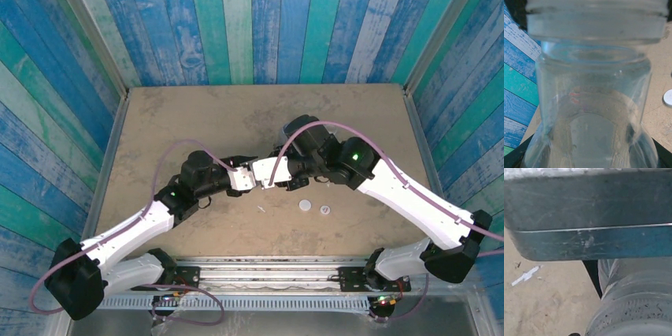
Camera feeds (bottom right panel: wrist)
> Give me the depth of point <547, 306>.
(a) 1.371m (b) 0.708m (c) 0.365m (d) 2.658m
c
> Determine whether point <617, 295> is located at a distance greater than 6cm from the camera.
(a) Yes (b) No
a
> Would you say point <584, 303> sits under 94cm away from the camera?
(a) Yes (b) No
a
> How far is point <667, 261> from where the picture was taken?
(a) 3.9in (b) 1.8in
a
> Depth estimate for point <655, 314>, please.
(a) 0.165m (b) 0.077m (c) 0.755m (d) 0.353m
b
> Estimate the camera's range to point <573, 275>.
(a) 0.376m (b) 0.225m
a
